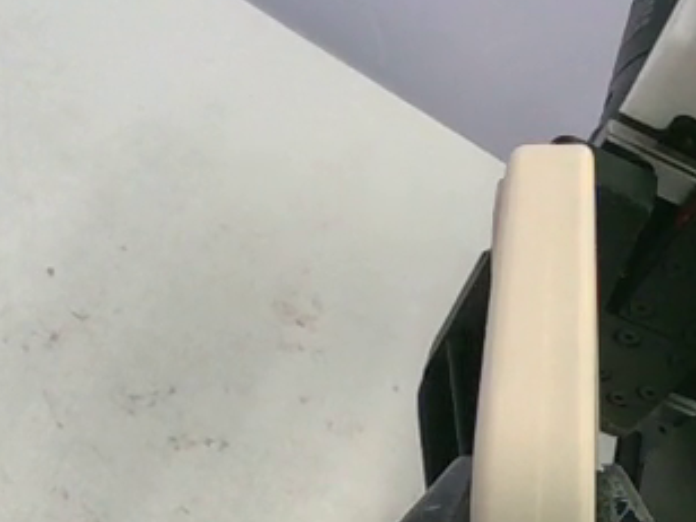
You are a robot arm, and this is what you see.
Prompt: Along the viewing direction, how far away is pixel column 48, row 308? Measure in centimeters. Leave out the unit.
Response: 52.9

Prompt: Along the viewing direction, how far away is pixel column 154, row 57? Measure in centimeters. Leave out the unit.
Response: 69.2

Prompt: Along the viewing direction, how far away is pixel column 491, row 491? Measure in centimeters. Leave out the unit.
Response: 9.2

Prompt: Along the viewing direction, how far away is pixel column 292, row 466? Measure in centimeters. Leave out the unit.
Response: 51.7

Prompt: Along the viewing direction, how far away is pixel column 373, row 453? Measure in centimeters. Leave out the unit.
Response: 54.3

Prompt: Along the viewing direction, how far away is pixel column 342, row 93? Measure in centimeters. Leave out the unit.
Response: 75.3

